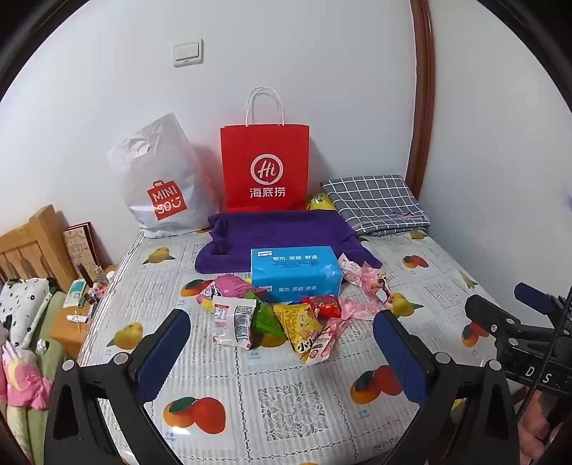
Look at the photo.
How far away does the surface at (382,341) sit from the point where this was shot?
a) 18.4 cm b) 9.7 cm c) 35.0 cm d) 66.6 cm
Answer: b)
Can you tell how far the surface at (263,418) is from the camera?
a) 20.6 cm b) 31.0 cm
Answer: a)
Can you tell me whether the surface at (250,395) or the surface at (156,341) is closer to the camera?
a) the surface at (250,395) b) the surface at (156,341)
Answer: b)
